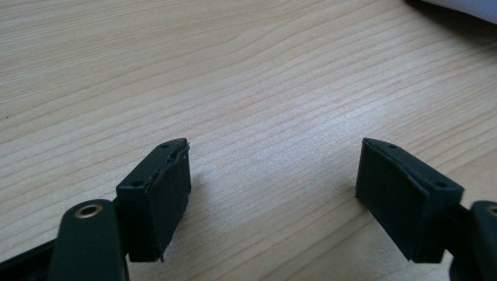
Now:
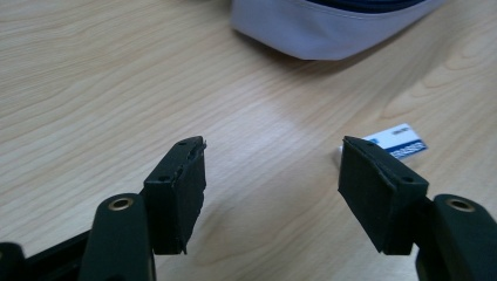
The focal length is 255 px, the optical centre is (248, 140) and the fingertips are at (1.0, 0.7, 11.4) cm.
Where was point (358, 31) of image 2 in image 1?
out of view
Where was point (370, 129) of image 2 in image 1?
out of view
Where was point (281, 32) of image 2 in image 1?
out of view
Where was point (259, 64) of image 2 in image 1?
[439, 36]
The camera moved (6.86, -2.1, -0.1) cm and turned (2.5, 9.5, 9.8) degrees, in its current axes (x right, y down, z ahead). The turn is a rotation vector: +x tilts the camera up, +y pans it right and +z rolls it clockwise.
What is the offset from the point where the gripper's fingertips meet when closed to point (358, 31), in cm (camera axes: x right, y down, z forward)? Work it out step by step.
In image 1: out of view, so can't triangulate
Estimated depth ≈ 13.2 cm
Right of the camera = (x - centre x) × depth / focal length = (358 - 248) × 13.2 / 255 = 5.7 cm
Down from the camera = (y - centre y) × depth / focal length = (31 - 140) × 13.2 / 255 = -5.6 cm
From the fingertips = (right, down, depth) - fingertips = (5.7, -5.6, 13.2) - (1.0, 0.7, 11.4) = (4.7, -6.3, 1.8) cm
Between the fingers? no
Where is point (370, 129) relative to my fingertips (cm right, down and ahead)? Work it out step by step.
In image 1: out of view, so can't triangulate
Estimated depth ≈ 14.6 cm
Right of the camera = (x - centre x) × depth / focal length = (370 - 248) × 14.6 / 255 = 7.0 cm
Down from the camera = (y - centre y) × depth / focal length = (129 - 140) × 14.6 / 255 = -0.6 cm
From the fingertips = (right, down, depth) - fingertips = (7.0, -0.6, 14.6) - (1.0, 0.7, 11.4) = (6.0, -1.3, 3.2) cm
Between the fingers? no
